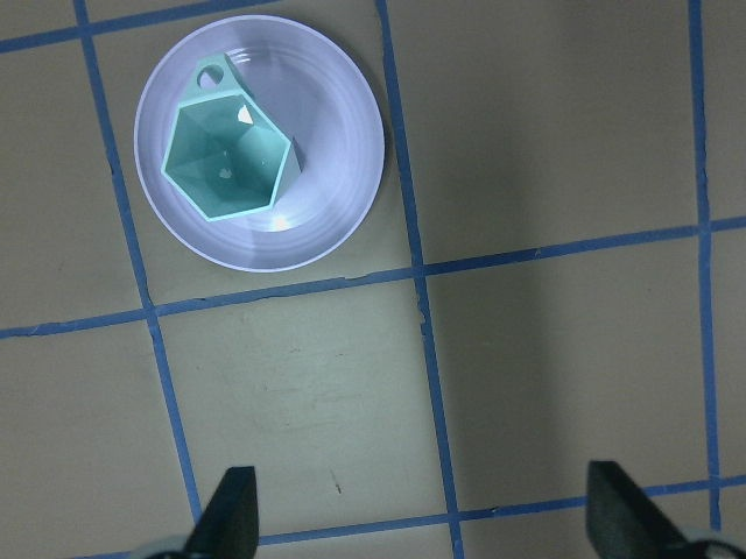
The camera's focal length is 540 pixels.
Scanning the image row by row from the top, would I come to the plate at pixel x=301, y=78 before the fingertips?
yes
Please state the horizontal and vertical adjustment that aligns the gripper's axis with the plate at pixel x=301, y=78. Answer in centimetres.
left 7.5, up 18.9
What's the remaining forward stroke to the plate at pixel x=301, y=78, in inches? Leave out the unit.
11.7
